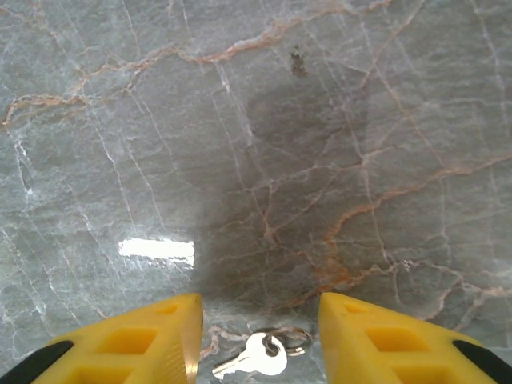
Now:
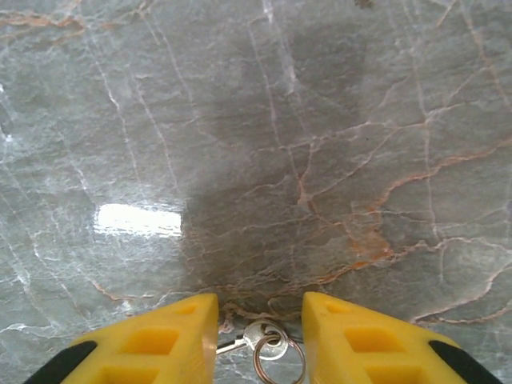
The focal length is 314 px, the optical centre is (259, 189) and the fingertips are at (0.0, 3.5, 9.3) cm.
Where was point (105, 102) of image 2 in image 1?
[103, 160]
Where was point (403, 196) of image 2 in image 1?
[353, 226]
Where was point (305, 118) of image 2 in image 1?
[262, 165]
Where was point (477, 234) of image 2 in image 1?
[422, 257]
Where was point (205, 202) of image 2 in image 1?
[187, 238]
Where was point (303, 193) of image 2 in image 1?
[267, 227]
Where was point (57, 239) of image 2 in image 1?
[67, 273]
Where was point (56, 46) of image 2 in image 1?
[65, 118]
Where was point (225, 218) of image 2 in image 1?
[204, 251]
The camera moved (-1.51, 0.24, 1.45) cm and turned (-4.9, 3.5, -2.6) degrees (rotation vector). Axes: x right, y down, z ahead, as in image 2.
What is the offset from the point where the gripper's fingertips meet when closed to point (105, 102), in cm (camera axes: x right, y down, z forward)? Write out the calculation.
Match in image 1: (103, 160)
Lens distortion: small
With the camera's turn undone = (103, 160) rotated by (4.9, -3.5, 2.6) degrees = (78, 123)
Shift in x = 78 - 105 = -27 px
Pixels from centre = 78 - 259 = -181 px
Depth = (focal length * move right - pixels from centre * move ahead) / shift = (314 * (-1.51) - (-181) * 1.45) / (-27) = (-474.14 - (-262.45)) / (-27) = -211.69 / (-27) = 7.8 cm
Right of the camera = (x - centre x) * depth / focal length = (105 - 259) * 7.8 / 314 = -3.8 cm
Down from the camera = (y - centre y) * depth / focal length = (102 - 189) * 7.8 / 314 = -2.2 cm
Offset = (right, down, depth) - fingertips = (-3.8, -2.2, 7.8) - (0.0, 3.5, 9.3) = (-3.8, -5.7, -1.5) cm
Between the fingers? no
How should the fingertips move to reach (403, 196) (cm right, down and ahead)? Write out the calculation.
Match in image 1: (353, 226)
Lens distortion: small
With the camera's turn undone = (353, 226) rotated by (4.9, -3.5, 2.6) degrees = (331, 202)
Shift in x = 331 - 403 = -72 px
Pixels from centre = 331 - 259 = 72 px
Depth = (focal length * move right - pixels from centre * move ahead) / shift = (314 * (-1.51) - 72 * 1.45) / (-72) = (-474.14 - 104.4) / (-72) = -578.54 / (-72) = 8.0 cm
Right of the camera = (x - centre x) * depth / focal length = (403 - 259) * 8.0 / 314 = 3.7 cm
Down from the camera = (y - centre y) * depth / focal length = (196 - 189) * 8.0 / 314 = 0.2 cm
Offset = (right, down, depth) - fingertips = (3.7, 0.2, 8.0) - (0.0, 3.5, 9.3) = (3.7, -3.3, -1.3) cm
Between the fingers? no
